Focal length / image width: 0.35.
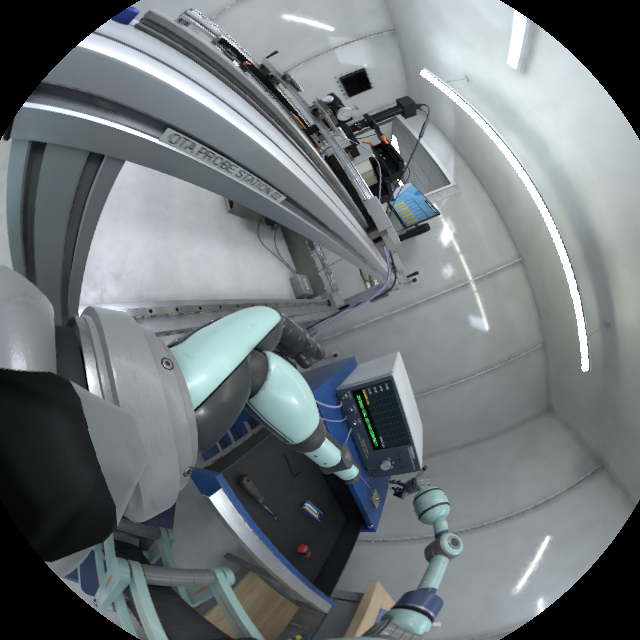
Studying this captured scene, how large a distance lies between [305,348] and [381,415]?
0.579 meters

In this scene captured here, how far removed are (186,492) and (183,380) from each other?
127.9 cm

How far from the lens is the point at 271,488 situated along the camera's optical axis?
0.483 m

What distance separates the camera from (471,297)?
168.1cm

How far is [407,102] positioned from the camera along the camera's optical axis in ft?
1.635

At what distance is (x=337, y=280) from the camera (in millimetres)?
2186

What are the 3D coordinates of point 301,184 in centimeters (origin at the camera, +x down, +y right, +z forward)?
(-8.5, -1.2, 12.0)

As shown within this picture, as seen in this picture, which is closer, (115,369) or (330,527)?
(115,369)

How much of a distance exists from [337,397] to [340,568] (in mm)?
663

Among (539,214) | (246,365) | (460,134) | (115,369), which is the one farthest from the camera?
(460,134)

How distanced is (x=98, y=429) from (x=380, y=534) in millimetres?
2091

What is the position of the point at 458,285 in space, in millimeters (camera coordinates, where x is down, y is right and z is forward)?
(-308, 1237, 1694)

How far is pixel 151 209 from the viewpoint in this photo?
0.405 metres

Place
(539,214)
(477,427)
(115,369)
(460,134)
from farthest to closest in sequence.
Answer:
(477,427)
(460,134)
(539,214)
(115,369)

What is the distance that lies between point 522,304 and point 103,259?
102.94 inches

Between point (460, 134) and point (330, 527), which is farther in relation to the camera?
point (460, 134)

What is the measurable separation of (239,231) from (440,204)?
1.908 meters

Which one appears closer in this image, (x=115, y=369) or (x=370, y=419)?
(x=115, y=369)

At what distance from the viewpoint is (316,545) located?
476 millimetres

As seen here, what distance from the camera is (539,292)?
126.2 cm

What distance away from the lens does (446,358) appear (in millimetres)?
1816

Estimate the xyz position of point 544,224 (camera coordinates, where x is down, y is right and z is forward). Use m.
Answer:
(-0.675, 1.587, 0.871)

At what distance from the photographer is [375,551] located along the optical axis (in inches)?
37.60
